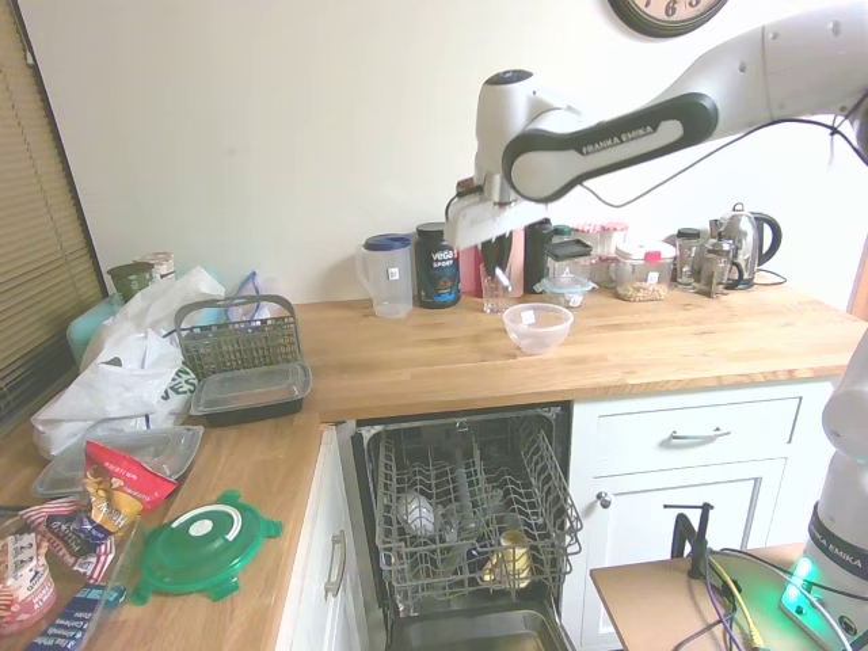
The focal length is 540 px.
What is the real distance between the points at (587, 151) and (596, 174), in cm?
3.3
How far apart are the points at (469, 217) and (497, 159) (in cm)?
10.1
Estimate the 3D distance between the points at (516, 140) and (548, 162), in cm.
5.6
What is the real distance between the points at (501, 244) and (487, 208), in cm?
10.1
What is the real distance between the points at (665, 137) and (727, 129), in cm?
7.3
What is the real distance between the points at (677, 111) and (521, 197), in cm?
21.3
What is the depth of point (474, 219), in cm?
88.0
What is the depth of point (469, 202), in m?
0.863
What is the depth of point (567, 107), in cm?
76.3
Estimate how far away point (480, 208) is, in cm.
86.9
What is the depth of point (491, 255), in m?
0.962
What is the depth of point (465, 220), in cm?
86.8
